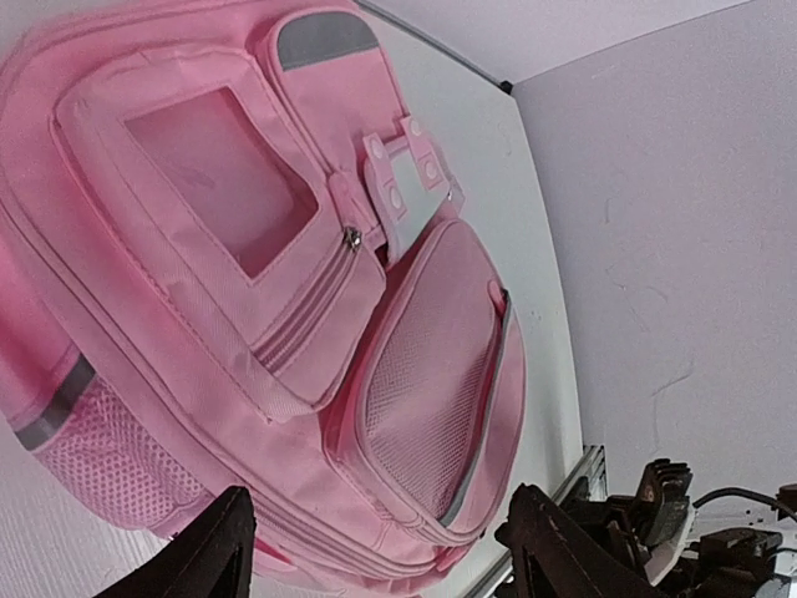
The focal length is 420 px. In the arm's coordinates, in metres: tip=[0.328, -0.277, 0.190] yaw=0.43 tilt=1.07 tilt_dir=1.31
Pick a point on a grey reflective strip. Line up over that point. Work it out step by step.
Grey reflective strip: pixel (76, 389)
Going straight down, the gripper lands at: (226, 467)
Error right in the image ≈ -0.057 m
Error up in the image ≈ 0.024 m
Image right, in the arm's axes = (cos(yaw), sin(yaw)) = (cos(0.43), sin(0.43)) = (0.909, 0.417)
Image up, in the arm's axes = (-sin(yaw), cos(yaw)) = (-0.417, 0.909)
Move = error right × image right + error up × image up = -0.057 × (0.909, 0.417) + 0.024 × (-0.417, 0.909) = (-0.062, -0.002) m
Goal = tip + move = (0.328, -0.277) + (-0.062, -0.002) = (0.266, -0.279) m
Distance to move = √((-0.062)² + (-0.002)²) = 0.062 m
Lined up before the move (within 0.02 m)? 0.062 ≥ 0.02, so no
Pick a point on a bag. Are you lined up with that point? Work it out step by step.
Bag: pixel (253, 298)
Going straight down, the gripper lands at: (226, 467)
Error right in the image ≈ 0.001 m
Error up in the image ≈ 0.065 m
Image right, in the arm's axes = (cos(yaw), sin(yaw)) = (cos(0.43), sin(0.43)) = (0.909, 0.417)
Image up, in the arm's axes = (-sin(yaw), cos(yaw)) = (-0.417, 0.909)
Move = error right × image right + error up × image up = 0.001 × (0.909, 0.417) + 0.065 × (-0.417, 0.909) = (-0.026, 0.060) m
Goal = tip + move = (0.328, -0.277) + (-0.026, 0.060) = (0.302, -0.217) m
Distance to move = √((-0.026)² + 0.060²) = 0.065 m
Lined up (within 0.02 m)? 0.065 ≥ 0.02, so no
